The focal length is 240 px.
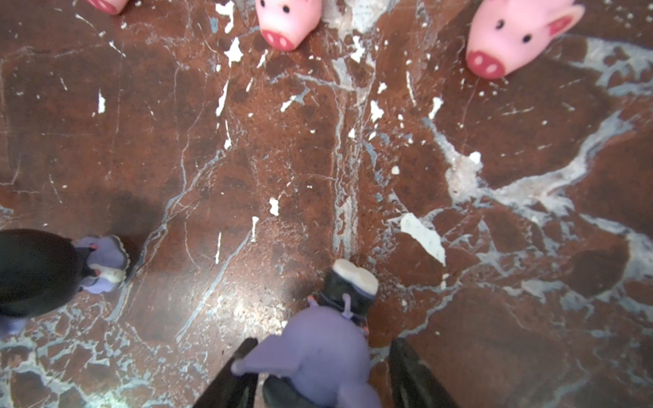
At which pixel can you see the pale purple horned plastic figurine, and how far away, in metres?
(332,329), 0.088 metres

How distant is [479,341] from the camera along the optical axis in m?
0.110

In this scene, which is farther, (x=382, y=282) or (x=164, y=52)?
(x=164, y=52)

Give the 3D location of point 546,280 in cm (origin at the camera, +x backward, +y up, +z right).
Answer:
(-11.0, -3.2, 9.8)

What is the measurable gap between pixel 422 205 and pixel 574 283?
0.071 meters

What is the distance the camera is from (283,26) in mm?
113

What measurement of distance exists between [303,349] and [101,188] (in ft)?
0.463

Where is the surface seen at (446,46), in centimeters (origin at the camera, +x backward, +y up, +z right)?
(-12.2, 7.2, 5.8)

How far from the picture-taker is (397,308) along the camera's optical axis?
115 mm

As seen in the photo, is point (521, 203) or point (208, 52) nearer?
point (521, 203)

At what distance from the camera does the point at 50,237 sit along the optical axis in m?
0.097

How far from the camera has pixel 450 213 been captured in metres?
0.116

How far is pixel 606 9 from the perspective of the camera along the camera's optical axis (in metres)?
0.116

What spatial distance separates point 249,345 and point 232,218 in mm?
61

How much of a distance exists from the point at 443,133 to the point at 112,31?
19.2 cm

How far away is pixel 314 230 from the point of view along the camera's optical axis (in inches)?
4.78

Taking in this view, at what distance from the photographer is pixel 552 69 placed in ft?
0.382

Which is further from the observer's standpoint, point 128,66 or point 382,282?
point 128,66
